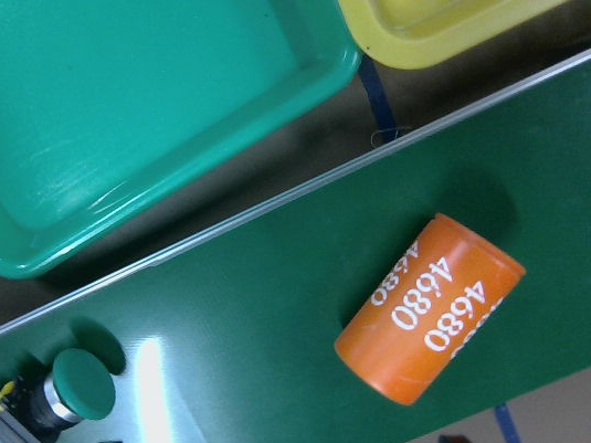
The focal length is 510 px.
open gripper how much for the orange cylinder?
4.5 centimeters

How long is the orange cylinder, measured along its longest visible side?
8.2 centimeters

